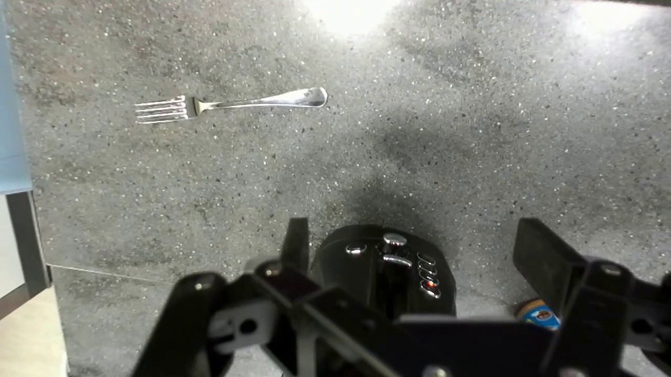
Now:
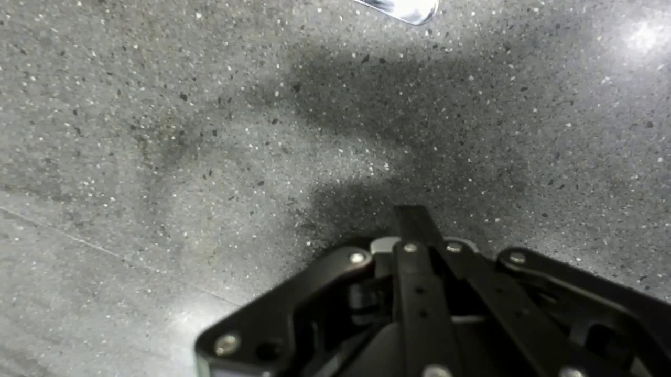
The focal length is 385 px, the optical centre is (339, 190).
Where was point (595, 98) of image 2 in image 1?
[428, 111]
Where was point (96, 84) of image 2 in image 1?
[172, 188]
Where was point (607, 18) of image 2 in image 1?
[412, 73]
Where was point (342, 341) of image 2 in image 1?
on the gripper
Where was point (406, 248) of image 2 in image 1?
on the gripper
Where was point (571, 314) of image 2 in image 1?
on the gripper
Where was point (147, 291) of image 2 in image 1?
hidden
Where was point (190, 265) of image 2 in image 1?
hidden
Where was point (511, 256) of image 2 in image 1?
on the gripper
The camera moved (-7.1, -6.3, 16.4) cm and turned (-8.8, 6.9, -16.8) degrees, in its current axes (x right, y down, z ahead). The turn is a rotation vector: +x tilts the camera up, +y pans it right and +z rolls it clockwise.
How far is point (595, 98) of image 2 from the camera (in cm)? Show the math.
Match in image 1: (428, 111)
Lens distortion: small
Corrected for the turn = (428, 111) rotated by (8.8, -6.9, 16.8) degrees = (411, 74)
Shift in x = 411 − 595 = -184 px
Pixels from centre = 411 − 339 = 72 px
Depth = (focal length × move right − pixels from centre × move ahead) ÷ shift = (385 × (-7.1) − 72 × 16.4) ÷ (-184) = (-2733.5 − 1180.8) ÷ (-184) = -3914.3 ÷ (-184) = 21.3 cm
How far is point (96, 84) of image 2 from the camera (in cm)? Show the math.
Match in image 1: (172, 188)
Lens distortion: small
Corrected for the turn = (172, 188) rotated by (8.8, -6.9, 16.8) degrees = (127, 67)
Shift in x = 127 − 96 = 31 px
Pixels from centre = 127 − 339 = -212 px
Depth = (focal length × move right − pixels from centre × move ahead) ÷ shift = (385 × (-7.1) − (-212) × 16.4) ÷ 31 = (-2733.5 − (-3476.8)) ÷ 31 = 743.3 ÷ 31 = 24.0 cm
